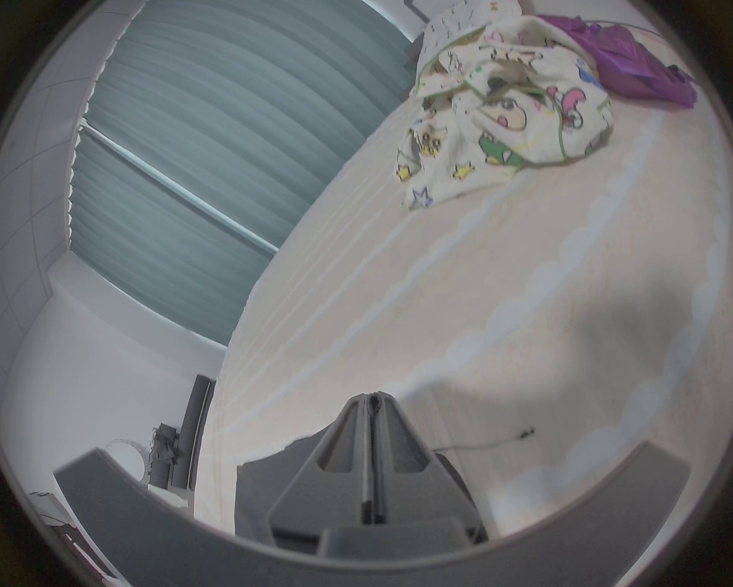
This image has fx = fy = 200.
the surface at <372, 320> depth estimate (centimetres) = 17.7
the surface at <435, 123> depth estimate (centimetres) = 16.4
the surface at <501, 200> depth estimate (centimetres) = 12.5
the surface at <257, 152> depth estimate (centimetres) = 103.6
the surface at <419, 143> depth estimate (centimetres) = 17.6
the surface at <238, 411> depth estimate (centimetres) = 36.1
